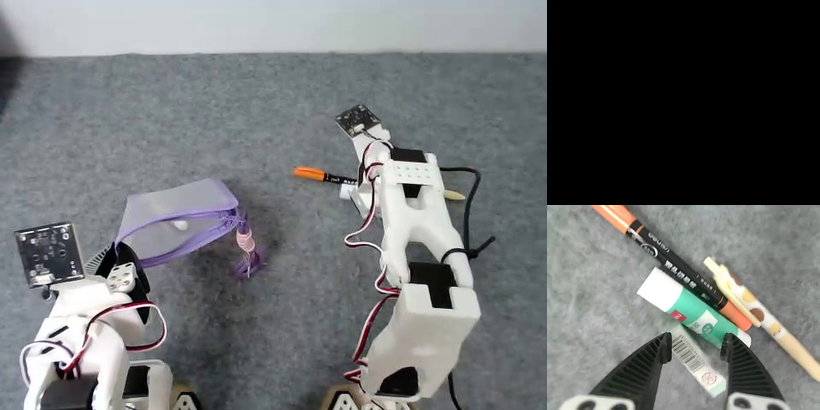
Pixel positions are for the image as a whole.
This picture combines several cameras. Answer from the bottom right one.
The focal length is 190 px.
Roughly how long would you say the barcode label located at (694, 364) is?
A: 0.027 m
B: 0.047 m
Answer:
A: 0.027 m
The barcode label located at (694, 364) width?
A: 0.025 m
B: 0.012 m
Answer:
B: 0.012 m
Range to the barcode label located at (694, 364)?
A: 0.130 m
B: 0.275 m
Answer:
A: 0.130 m
